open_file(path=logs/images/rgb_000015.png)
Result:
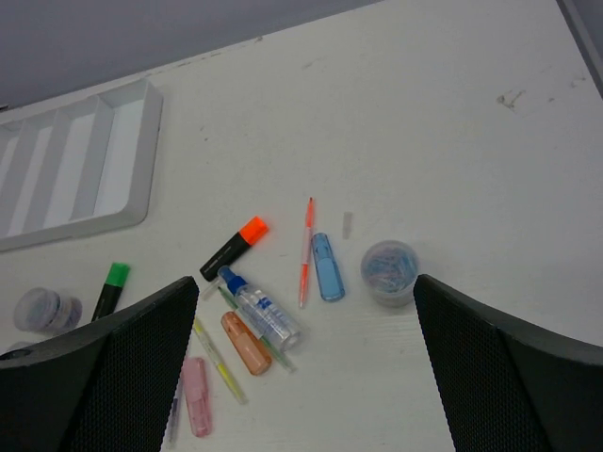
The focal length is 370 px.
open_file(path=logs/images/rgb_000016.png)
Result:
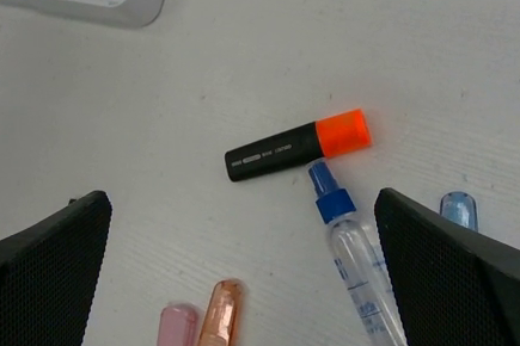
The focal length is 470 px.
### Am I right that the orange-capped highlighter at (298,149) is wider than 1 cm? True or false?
True

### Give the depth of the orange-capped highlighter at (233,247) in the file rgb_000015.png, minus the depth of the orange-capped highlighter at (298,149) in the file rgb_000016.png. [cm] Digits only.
15

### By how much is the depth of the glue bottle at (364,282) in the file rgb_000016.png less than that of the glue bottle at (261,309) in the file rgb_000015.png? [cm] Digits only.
14

